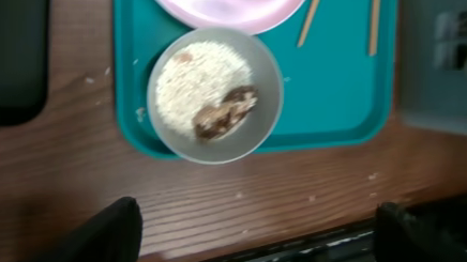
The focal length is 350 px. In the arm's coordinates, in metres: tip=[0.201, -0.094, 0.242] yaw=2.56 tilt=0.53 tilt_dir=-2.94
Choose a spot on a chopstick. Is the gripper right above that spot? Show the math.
Chopstick: pixel (316, 1)
Going straight down, the gripper lands at: (158, 107)
Error right in the picture ≈ 0.165 m
Error up in the picture ≈ 0.105 m
Picture right, in the arm's axes = (cos(yaw), sin(yaw)) = (cos(2.56), sin(2.56)) = (-0.836, 0.549)
Picture up, in the arm's axes = (-sin(yaw), cos(yaw)) = (-0.549, -0.836)
Move = error right * picture right + error up * picture up = 0.165 * (-0.836, 0.549) + 0.105 * (-0.549, -0.836) = (-0.196, 0.003) m
Target = tip + move = (0.201, -0.094) + (-0.196, 0.003) = (0.005, -0.091) m
Length of the move = sqrt((-0.196)^2 + 0.003^2) = 0.196 m
Lined up (within 0.02 m)? 0.196 >= 0.02, so no
